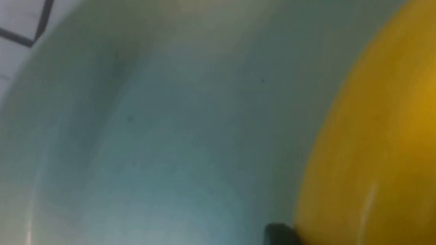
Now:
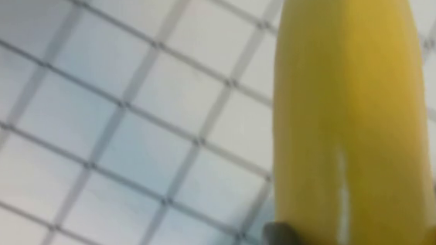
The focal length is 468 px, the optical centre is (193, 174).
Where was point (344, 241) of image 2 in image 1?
moved
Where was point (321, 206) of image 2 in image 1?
moved
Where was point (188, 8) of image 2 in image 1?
out of view
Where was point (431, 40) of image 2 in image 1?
out of view
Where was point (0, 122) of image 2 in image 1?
out of view
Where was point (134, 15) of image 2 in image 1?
out of view
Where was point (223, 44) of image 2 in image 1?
out of view
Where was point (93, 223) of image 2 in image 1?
out of view
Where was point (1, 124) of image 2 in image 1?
out of view
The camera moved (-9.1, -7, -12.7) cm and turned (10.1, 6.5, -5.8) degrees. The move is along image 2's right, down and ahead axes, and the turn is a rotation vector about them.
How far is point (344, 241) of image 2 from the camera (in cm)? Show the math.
Match in image 1: it moved, so can't triangulate
Estimated depth ≈ 9.6 cm
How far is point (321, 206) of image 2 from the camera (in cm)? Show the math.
Match in image 1: it moved, so can't triangulate
Estimated depth ≈ 10.0 cm
